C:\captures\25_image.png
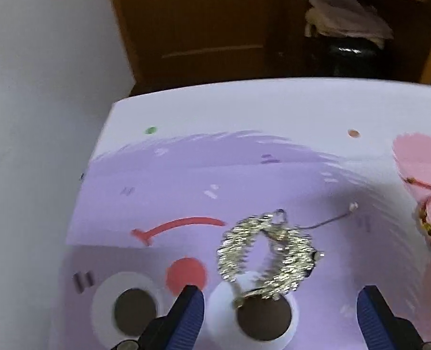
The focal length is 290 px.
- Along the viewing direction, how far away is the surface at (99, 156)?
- The surface at (99, 156) has a depth from the camera of 33.5 cm.
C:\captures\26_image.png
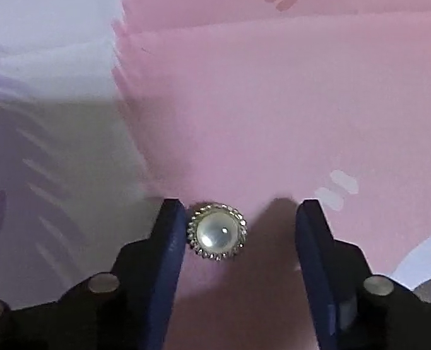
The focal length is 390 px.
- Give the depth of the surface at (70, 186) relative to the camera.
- The camera's distance to the surface at (70, 186) comes out to 13.9 cm.
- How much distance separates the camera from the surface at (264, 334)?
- The camera is separated from the surface at (264, 334) by 12.3 cm.
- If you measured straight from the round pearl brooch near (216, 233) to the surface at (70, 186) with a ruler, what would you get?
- Straight-line distance, the round pearl brooch near (216, 233) to the surface at (70, 186): 5.7 cm.
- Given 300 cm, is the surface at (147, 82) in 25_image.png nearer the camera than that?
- yes
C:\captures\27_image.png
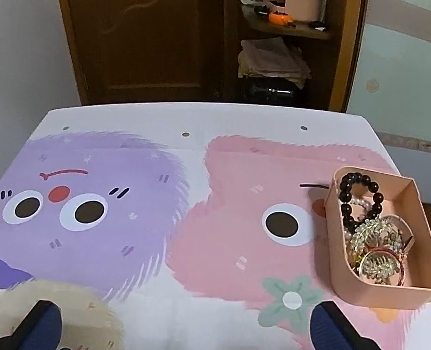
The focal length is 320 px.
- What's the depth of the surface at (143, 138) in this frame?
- The camera is separated from the surface at (143, 138) by 52.6 cm.
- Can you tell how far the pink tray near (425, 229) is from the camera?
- The camera is separated from the pink tray near (425, 229) by 32.8 cm.
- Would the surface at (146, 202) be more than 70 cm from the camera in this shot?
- no
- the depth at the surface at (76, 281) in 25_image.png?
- The surface at (76, 281) in 25_image.png sits 23.5 cm from the camera.
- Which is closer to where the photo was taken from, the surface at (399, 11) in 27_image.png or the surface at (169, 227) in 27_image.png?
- The surface at (399, 11) in 27_image.png and the surface at (169, 227) in 27_image.png differ in depth, and the closer of them is the surface at (169, 227) in 27_image.png.
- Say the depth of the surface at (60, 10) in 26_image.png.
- The distance from the camera to the surface at (60, 10) in 26_image.png is 16.5 cm.
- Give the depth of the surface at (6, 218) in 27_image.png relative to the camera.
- The depth of the surface at (6, 218) in 27_image.png is 37.9 cm.
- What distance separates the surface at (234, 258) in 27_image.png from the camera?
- The distance from the camera to the surface at (234, 258) in 27_image.png is 34.6 cm.
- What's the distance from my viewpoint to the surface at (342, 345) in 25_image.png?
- From where the picture was taken, the surface at (342, 345) in 25_image.png is about 16.5 cm away.
